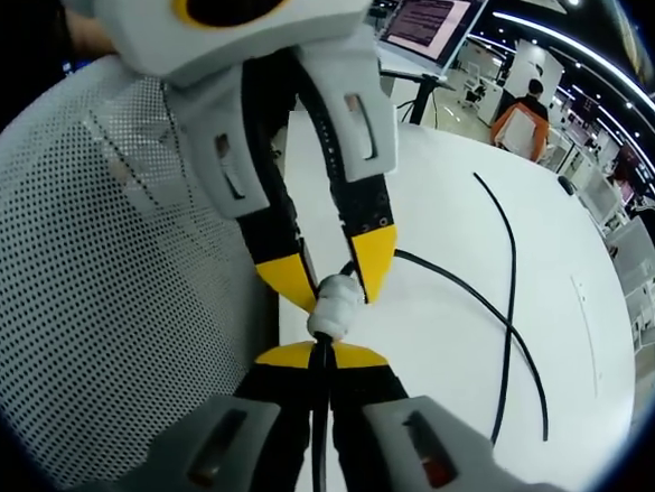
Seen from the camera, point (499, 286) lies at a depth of 10.1 in.
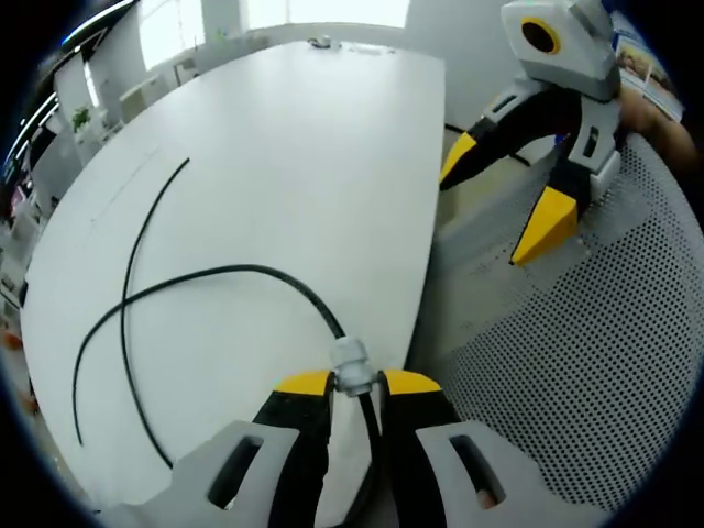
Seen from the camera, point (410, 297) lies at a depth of 8.4 in.
